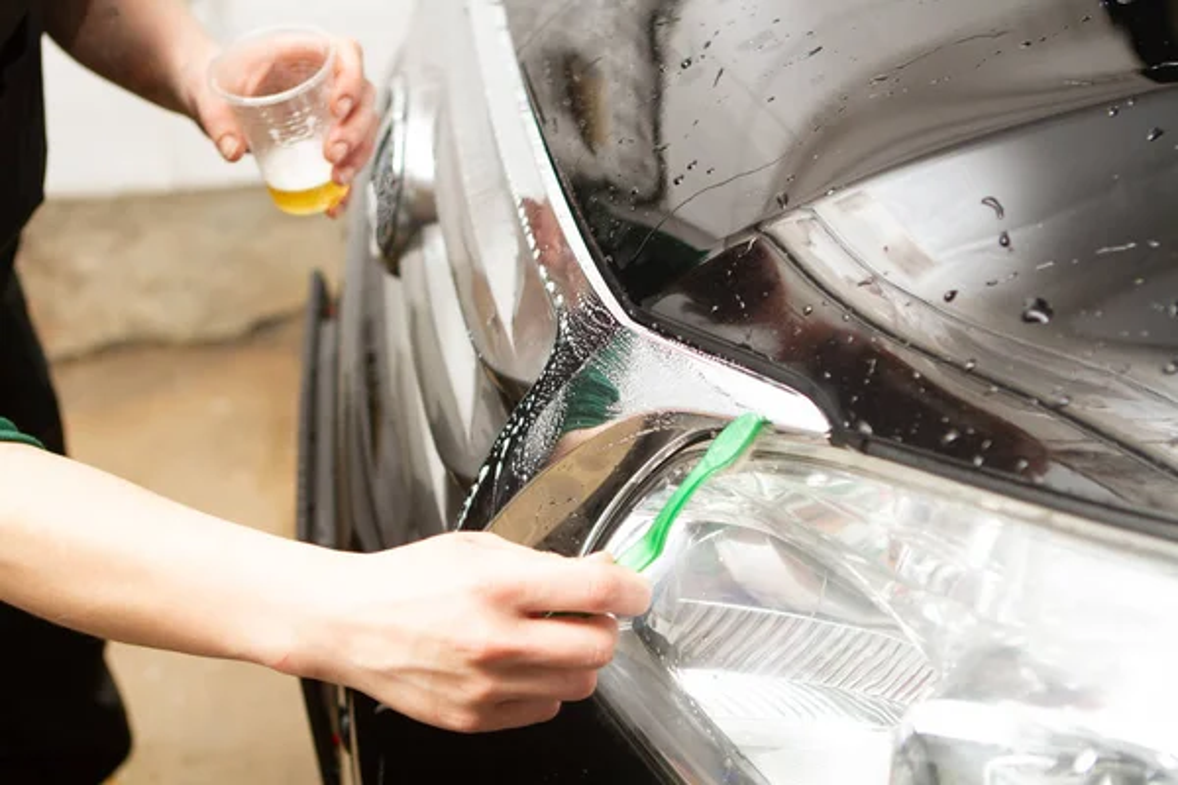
[request] Could you work out the distance between the spot at pixel 1000,422 and the clear plastic cup at 285,110?
[A] 27.5in [B] 44.1in [C] 10.7in [D] 17.1in
[reply] [D] 17.1in
[request] Range to the clear plastic cup at 285,110?
[A] 36.7in [B] 21.6in
[reply] [A] 36.7in
[request] Using depth, how far is the spot at pixel 552,267 from the spot at pixel 819,415?
[A] 1.7in [B] 4.0in [C] 6.2in [D] 2.6in
[reply] [C] 6.2in
[request] Out of the spot at pixel 552,267 and the spot at pixel 819,415, which one is the farther away?
[A] the spot at pixel 552,267 [B] the spot at pixel 819,415
[reply] [A] the spot at pixel 552,267
[request] The spot at pixel 1000,422 — depth?
[A] 25.1in [B] 12.2in [C] 5.9in [D] 2.9in
[reply] [A] 25.1in
[request] How far does the spot at pixel 670,299 lie from the point of view of this shot?
[A] 16.7in [B] 28.5in
[reply] [B] 28.5in
